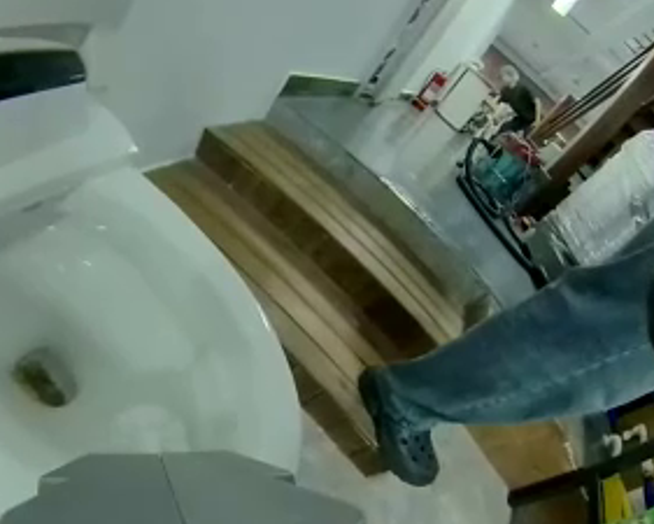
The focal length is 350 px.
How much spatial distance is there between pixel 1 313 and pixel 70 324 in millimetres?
102

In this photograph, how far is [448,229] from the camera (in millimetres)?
1474

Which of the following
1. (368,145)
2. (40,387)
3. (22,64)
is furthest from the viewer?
(368,145)

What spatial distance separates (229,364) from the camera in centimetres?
34.7

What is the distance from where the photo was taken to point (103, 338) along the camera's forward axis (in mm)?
399

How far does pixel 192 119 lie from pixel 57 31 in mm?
720

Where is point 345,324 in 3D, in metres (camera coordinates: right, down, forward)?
(0.054, 0.168, 0.997)

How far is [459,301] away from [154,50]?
1.20 m

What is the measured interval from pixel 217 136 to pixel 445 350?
848 millimetres

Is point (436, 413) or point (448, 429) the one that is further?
point (448, 429)

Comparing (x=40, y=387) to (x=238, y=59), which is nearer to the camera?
(x=40, y=387)

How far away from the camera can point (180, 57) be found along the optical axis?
0.74 m

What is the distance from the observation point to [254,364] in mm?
337

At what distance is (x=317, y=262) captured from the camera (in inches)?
42.85

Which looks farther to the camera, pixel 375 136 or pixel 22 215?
pixel 375 136

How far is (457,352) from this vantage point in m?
0.71

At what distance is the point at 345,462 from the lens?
33.60 inches

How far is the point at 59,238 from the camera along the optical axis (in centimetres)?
36.9

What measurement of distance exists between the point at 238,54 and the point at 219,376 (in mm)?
909

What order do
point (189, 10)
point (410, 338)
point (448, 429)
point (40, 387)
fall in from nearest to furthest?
point (40, 387)
point (189, 10)
point (410, 338)
point (448, 429)

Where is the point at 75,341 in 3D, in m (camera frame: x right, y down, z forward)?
(-0.342, 0.103, 0.394)

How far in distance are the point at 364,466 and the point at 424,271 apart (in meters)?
0.68

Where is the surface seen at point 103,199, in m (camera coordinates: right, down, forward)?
(-0.250, -0.086, 0.360)
